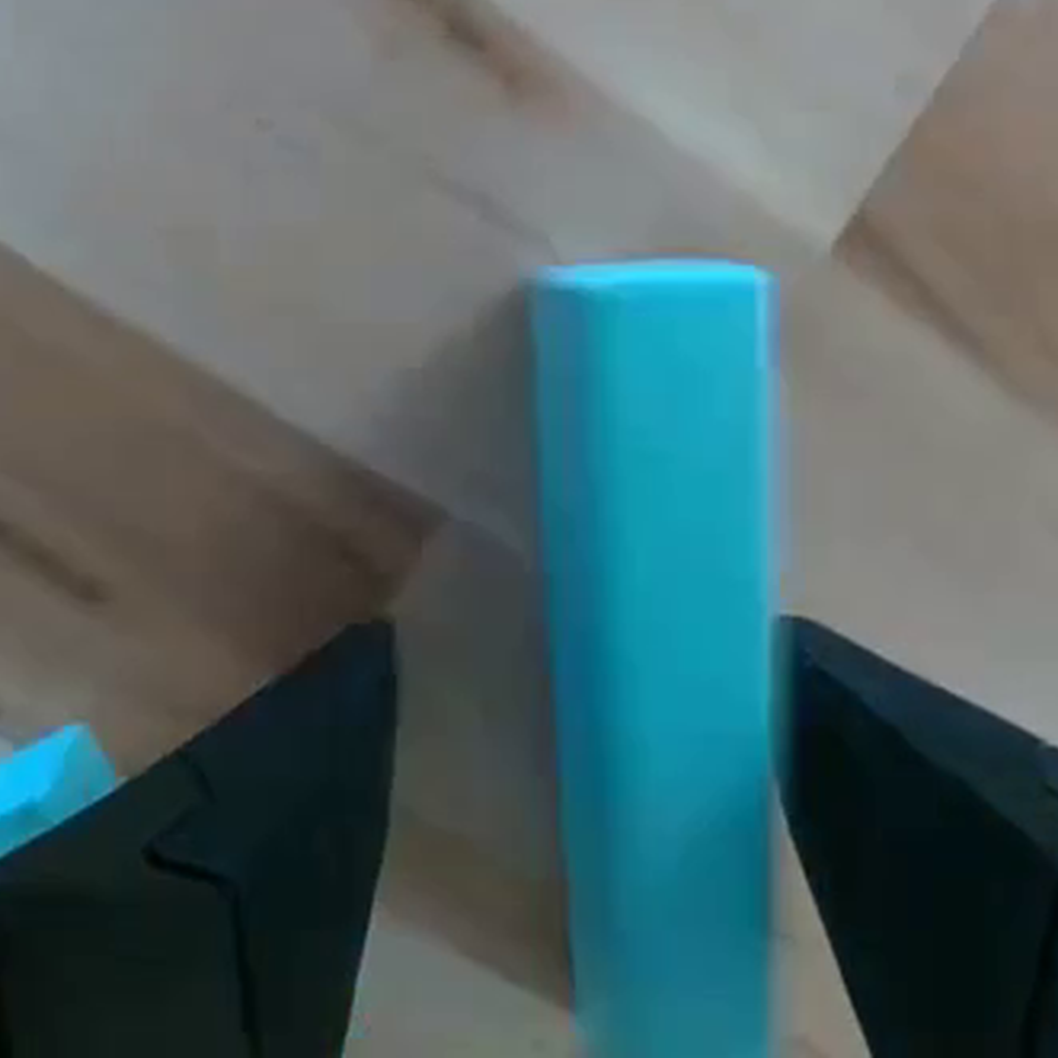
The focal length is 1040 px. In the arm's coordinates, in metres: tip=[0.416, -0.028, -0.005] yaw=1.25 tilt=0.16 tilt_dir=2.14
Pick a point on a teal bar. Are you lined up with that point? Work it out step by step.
Teal bar: at (656, 644)
Going straight down, the gripper lands at: (592, 661)
Offset right in the image ≈ 0.003 m
Offset up in the image ≈ 0.008 m
Image right, in the arm's axes = (cos(yaw), sin(yaw)) = (cos(1.25), sin(1.25)) = (0.315, 0.949)
Image up, in the arm's axes = (-sin(yaw), cos(yaw)) = (-0.949, 0.315)
Move = offset right × image right + offset up × image up = 0.003 × (0.315, 0.949) + 0.008 × (-0.949, 0.315) = (-0.007, 0.005) m
Goal = tip + move = (0.416, -0.028) + (-0.007, 0.005) = (0.409, -0.023) m
Length of the move = √((-0.007)² + 0.005²) = 0.009 m
Lined up (within 0.02 m)? 0.009 < 0.02, so yes
